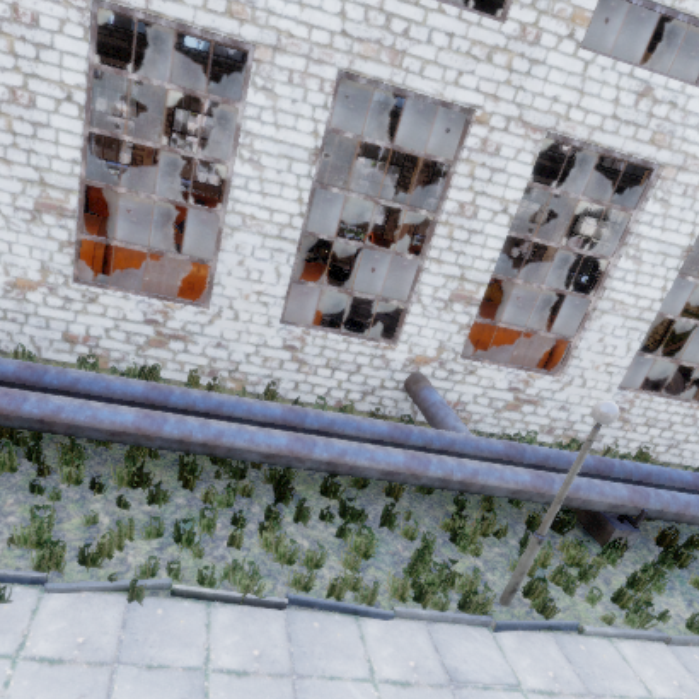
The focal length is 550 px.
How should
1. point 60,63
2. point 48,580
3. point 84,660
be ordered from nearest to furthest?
point 84,660, point 48,580, point 60,63

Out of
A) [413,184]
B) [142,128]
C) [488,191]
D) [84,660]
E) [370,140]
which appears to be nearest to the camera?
[84,660]

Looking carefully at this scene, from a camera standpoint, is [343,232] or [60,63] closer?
[60,63]

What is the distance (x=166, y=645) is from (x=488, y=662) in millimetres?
4153

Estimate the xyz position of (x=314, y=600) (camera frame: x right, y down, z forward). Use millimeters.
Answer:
(-476, 3355, 6960)

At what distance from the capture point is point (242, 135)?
10.9 meters

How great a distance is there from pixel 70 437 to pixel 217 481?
98.3 inches

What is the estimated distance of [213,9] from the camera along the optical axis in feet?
33.1

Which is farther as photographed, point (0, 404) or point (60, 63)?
point (60, 63)

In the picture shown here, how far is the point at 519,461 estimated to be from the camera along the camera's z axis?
10782 mm

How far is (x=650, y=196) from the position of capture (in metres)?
13.2

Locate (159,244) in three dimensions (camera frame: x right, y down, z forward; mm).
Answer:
(-5080, -2734, 14294)

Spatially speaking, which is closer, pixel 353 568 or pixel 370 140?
pixel 353 568

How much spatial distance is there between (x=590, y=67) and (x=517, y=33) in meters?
1.71

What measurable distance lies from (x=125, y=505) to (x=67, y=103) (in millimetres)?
7502

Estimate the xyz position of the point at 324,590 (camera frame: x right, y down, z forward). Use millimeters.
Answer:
(-362, 3407, 7394)

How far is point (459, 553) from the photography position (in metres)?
9.19

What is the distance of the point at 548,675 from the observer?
7.18 meters

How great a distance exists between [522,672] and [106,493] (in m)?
6.41

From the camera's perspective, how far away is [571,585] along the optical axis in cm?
899

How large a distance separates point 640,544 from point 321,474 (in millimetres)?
6572

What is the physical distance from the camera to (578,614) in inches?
338

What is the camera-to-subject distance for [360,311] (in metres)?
21.8
